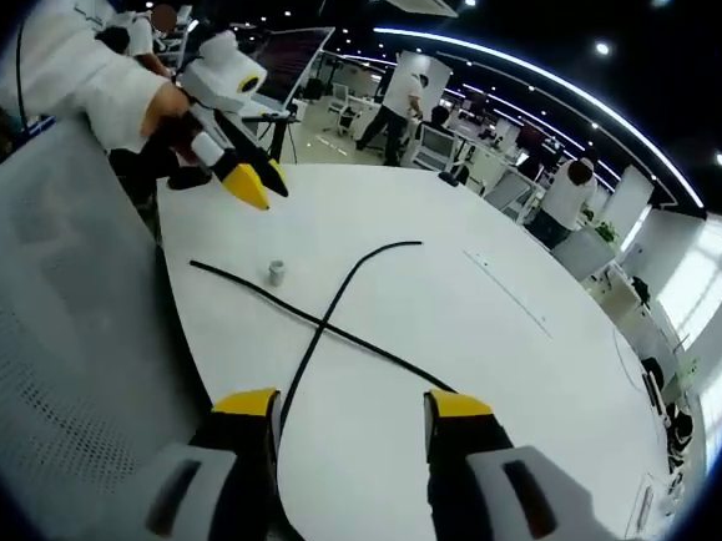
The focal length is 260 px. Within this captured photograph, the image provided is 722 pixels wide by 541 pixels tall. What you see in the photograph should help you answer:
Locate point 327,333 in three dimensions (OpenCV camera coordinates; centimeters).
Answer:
(-4.0, 7.5, 30.7)

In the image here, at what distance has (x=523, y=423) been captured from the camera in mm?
279

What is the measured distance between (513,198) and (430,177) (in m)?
0.60

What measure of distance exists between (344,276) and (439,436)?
33.0cm

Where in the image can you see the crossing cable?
[322,325]

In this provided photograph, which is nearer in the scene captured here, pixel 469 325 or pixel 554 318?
pixel 469 325

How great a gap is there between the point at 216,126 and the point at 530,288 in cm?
73.3

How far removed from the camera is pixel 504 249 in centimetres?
72.0

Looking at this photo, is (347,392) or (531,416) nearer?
(347,392)

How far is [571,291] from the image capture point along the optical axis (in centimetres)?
73.1

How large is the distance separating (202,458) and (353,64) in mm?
6243

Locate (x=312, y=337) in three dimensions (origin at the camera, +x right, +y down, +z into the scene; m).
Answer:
(-0.056, 0.077, 0.296)

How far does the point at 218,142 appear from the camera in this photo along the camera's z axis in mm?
197

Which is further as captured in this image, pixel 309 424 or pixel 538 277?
pixel 538 277

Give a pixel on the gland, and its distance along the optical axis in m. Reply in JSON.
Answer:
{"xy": [277, 272], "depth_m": 0.329}

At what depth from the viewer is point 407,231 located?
22.51 inches

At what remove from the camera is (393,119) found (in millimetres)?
3187

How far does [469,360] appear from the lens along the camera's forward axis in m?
0.34

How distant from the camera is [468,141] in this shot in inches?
122.10
